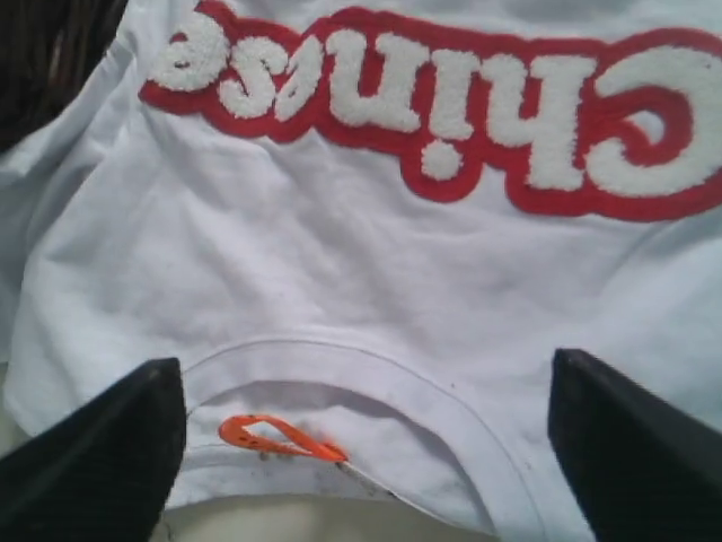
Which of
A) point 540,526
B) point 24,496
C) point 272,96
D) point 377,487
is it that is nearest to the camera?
point 24,496

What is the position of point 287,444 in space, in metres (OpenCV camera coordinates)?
(-0.031, 0.086, 0.243)

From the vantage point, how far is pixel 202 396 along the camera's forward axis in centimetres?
26.4

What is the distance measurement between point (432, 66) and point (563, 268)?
0.351 ft

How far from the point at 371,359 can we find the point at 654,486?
0.173 m

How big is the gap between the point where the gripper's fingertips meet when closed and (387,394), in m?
0.125

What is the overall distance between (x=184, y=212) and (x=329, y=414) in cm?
11.8

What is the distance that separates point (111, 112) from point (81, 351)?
12.8 cm

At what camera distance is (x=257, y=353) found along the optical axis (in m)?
0.258

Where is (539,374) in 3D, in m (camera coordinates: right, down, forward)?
(0.075, 0.053, 0.230)

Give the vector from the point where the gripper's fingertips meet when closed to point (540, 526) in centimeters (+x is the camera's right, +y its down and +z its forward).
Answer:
(6.5, 7.0, 8.4)

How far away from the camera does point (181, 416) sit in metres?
0.118

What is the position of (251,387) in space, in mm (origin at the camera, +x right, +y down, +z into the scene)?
(-51, 67, 262)

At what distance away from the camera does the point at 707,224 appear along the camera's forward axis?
22.2 centimetres

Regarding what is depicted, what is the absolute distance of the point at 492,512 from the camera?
20.7cm

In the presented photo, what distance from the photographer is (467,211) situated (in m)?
0.245

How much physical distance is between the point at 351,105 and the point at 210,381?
14.5 cm

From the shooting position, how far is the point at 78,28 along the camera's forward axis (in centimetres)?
29.1

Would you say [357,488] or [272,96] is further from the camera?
[272,96]

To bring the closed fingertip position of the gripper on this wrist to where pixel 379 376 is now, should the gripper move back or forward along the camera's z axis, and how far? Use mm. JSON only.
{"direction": "forward", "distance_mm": 125}

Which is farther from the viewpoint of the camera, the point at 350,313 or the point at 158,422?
the point at 350,313

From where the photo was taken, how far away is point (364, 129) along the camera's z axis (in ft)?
0.850

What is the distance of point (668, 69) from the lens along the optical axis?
0.238m

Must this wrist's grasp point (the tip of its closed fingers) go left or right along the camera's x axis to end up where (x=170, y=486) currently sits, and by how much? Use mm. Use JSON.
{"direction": "left", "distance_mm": 39}

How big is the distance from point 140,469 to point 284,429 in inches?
5.50

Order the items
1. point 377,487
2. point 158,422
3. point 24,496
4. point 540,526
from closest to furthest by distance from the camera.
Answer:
point 24,496 < point 158,422 < point 540,526 < point 377,487
